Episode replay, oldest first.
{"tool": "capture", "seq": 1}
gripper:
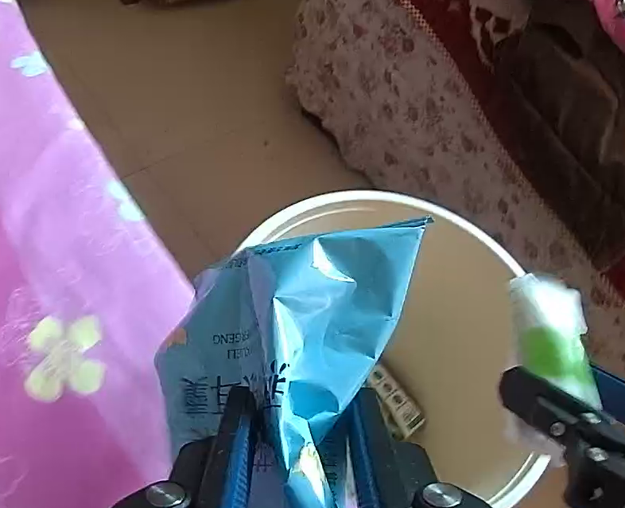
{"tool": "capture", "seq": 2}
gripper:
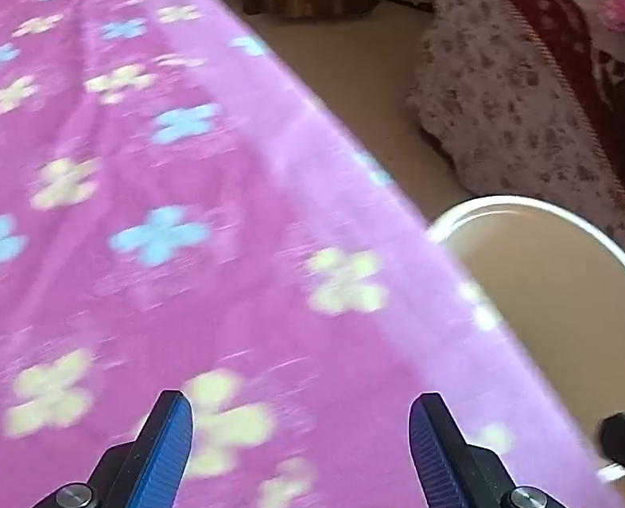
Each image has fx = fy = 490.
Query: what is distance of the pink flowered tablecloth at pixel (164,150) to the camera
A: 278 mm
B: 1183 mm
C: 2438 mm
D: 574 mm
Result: A: 278 mm
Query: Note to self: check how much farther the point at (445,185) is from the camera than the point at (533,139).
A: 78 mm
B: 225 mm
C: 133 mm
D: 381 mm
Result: B: 225 mm
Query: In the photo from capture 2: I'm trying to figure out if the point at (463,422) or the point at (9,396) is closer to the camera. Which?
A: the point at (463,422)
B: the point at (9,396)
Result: B: the point at (9,396)
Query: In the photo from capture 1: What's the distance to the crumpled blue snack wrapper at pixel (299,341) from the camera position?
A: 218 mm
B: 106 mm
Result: B: 106 mm
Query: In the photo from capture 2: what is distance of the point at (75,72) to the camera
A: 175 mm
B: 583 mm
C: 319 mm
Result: C: 319 mm
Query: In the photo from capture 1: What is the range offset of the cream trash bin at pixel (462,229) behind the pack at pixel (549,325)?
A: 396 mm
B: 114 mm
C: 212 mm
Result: C: 212 mm
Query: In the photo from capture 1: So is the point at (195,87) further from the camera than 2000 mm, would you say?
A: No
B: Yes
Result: A: No
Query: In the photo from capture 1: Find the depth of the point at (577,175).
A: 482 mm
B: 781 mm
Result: A: 482 mm
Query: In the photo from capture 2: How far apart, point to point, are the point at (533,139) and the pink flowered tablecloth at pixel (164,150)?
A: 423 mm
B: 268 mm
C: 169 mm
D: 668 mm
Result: D: 668 mm
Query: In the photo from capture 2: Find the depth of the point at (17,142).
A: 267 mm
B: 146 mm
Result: A: 267 mm
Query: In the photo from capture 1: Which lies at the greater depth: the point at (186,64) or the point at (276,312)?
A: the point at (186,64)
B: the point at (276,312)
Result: A: the point at (186,64)
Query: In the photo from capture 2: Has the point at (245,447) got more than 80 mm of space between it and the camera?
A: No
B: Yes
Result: B: Yes
